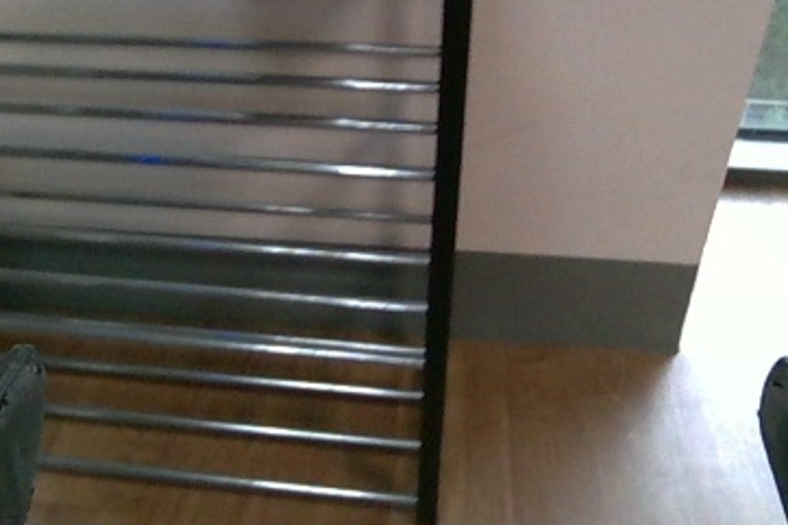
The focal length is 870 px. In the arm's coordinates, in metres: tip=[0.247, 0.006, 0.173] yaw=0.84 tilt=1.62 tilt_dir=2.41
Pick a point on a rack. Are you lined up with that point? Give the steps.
Rack: pixel (453, 131)
Where the gripper would land if lowered straight down: below the image
Error right in the image ≈ 0.052 m
Error up in the image ≈ 0.358 m
Image right, in the arm's axes = (cos(yaw), sin(yaw)) = (cos(0.84), sin(0.84)) = (0.667, 0.745)
Image up, in the arm's axes = (-sin(yaw), cos(yaw)) = (-0.745, 0.667)
Move = error right × image right + error up × image up = 0.052 × (0.667, 0.745) + 0.358 × (-0.745, 0.667) = (-0.232, 0.278) m
Goal = tip + move = (0.247, 0.006) + (-0.232, 0.278) = (0.015, 0.284) m
Distance to move = √((-0.232)² + 0.278²) = 0.362 m
Lined up (within 0.02 m)? 0.362 ≥ 0.02, so no
